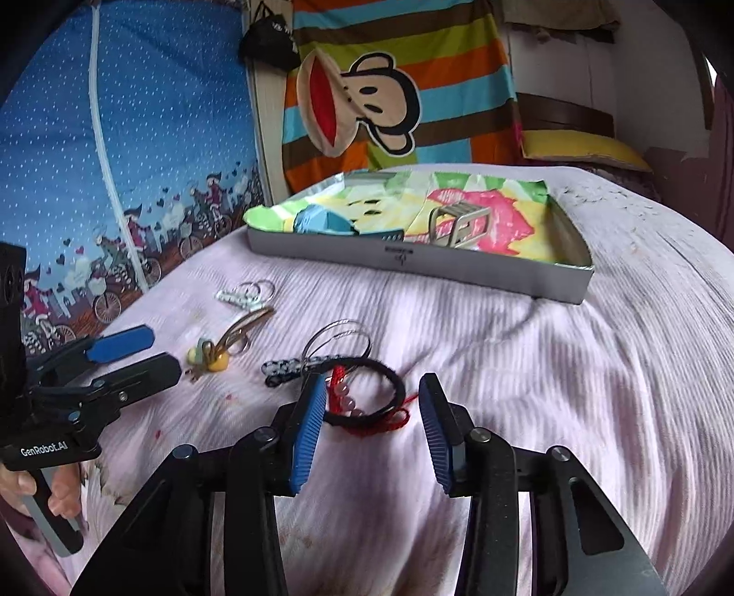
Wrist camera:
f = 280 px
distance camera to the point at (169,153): 0.653 metres
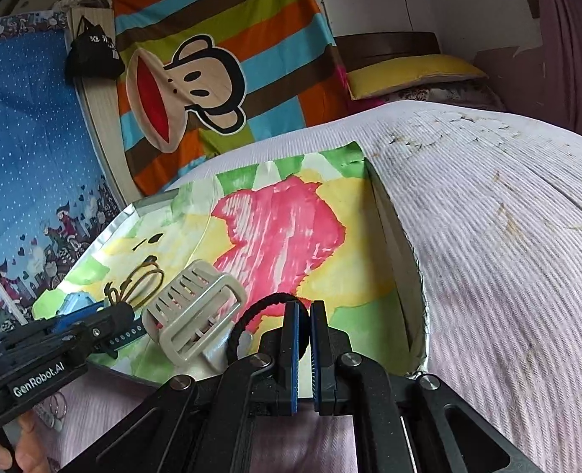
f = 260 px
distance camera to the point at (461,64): 0.776 metres
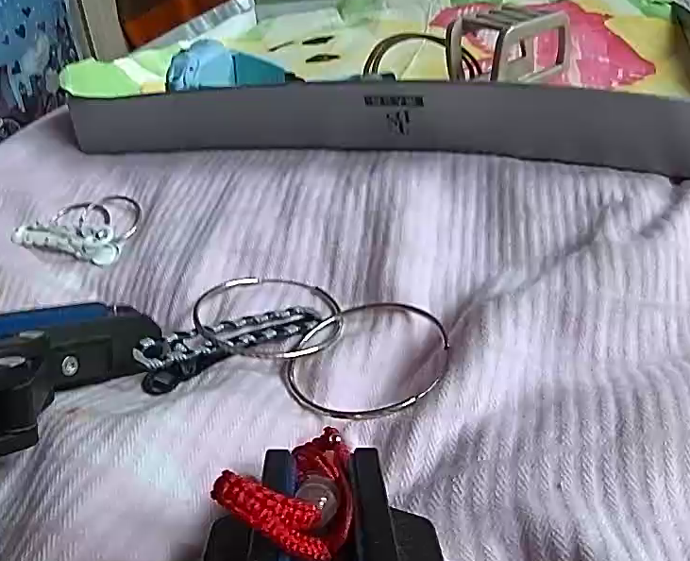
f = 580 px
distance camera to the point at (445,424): 0.126 metres
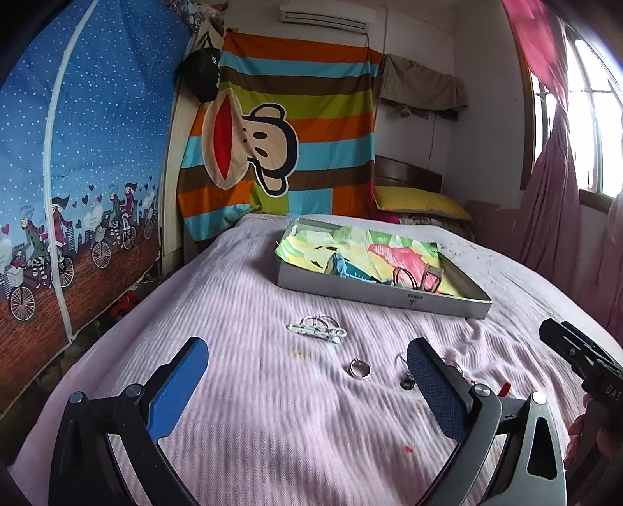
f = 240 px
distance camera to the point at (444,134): 1.585 metres
